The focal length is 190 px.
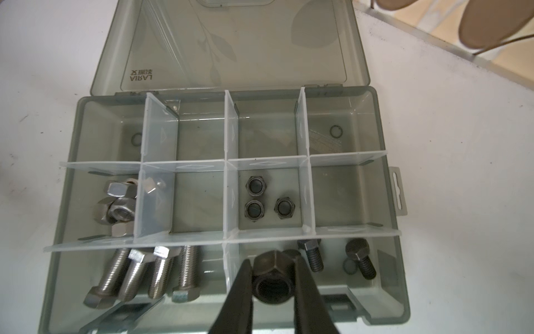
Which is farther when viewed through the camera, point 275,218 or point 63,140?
point 63,140

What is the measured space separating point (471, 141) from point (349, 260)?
0.21 meters

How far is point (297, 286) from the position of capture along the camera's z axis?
0.08 m

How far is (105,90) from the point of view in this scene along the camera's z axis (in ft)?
0.72

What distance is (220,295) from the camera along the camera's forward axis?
0.19 m

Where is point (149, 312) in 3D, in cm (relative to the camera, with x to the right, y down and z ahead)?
(-11.3, 12.9, 17.3)

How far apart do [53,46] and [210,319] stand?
0.37 metres

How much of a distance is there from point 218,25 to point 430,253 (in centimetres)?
36.6

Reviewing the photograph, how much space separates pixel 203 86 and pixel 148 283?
212 mm

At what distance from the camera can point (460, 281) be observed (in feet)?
0.65

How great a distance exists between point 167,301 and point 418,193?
0.966ft

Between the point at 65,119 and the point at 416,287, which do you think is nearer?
the point at 416,287

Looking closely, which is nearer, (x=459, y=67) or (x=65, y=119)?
(x=65, y=119)

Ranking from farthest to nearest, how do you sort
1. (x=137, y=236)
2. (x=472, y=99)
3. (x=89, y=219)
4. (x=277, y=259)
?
1. (x=472, y=99)
2. (x=89, y=219)
3. (x=137, y=236)
4. (x=277, y=259)

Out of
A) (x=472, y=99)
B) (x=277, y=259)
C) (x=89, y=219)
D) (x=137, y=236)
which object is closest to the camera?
(x=277, y=259)

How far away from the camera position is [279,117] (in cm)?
22.4

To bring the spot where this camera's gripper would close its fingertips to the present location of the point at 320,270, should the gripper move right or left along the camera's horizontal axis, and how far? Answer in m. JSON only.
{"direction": "right", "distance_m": 0.048}

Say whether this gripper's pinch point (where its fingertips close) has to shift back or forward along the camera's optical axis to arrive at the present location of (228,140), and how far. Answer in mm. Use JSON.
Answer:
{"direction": "forward", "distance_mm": 74}

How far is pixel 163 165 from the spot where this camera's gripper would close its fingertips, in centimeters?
13.1

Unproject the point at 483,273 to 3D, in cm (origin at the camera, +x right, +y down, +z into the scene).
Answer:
(22.7, 11.1, 20.1)

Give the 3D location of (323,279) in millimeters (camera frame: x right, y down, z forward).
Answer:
(55, 114, 197)

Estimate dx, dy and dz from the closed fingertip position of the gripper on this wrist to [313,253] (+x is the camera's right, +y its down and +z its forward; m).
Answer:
(0.041, 0.032, 0.091)

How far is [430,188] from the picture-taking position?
0.22 metres

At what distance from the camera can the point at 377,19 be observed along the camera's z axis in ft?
0.87

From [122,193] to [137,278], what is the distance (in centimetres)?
7.8

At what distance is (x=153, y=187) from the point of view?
17.7 cm

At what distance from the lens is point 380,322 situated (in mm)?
150
